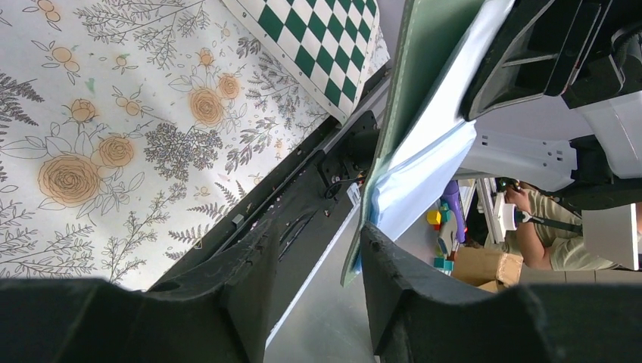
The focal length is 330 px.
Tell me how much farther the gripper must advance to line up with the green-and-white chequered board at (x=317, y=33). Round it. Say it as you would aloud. forty-three centimetres
